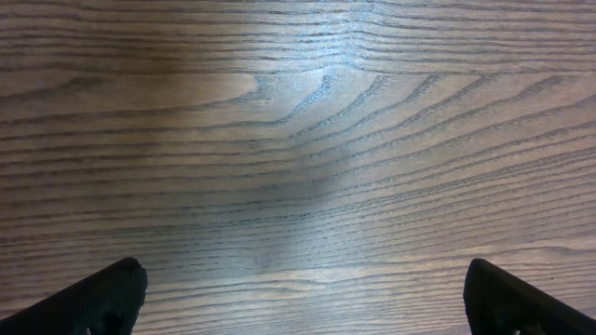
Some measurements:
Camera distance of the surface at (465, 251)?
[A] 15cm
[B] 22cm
B
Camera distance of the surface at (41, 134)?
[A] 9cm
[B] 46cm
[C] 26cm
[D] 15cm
D
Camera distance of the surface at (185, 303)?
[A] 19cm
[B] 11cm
A
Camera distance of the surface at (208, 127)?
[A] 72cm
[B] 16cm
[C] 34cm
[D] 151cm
B
